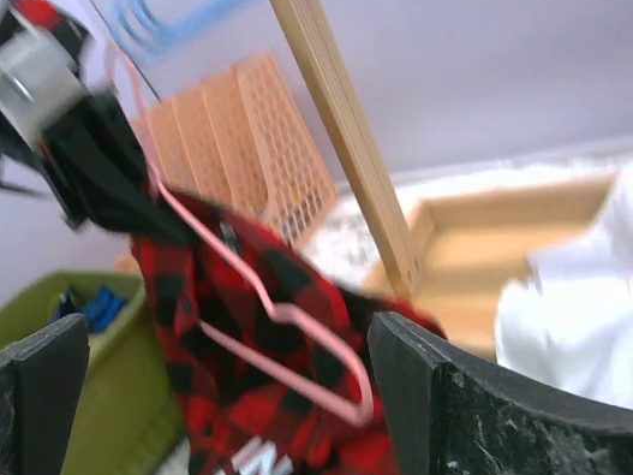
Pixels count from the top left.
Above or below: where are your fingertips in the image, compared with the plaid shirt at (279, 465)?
above

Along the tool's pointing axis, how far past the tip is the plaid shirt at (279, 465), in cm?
2.9 cm

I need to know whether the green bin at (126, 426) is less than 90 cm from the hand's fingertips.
yes

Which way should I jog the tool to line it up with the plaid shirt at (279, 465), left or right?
right

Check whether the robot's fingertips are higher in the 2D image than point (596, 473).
yes

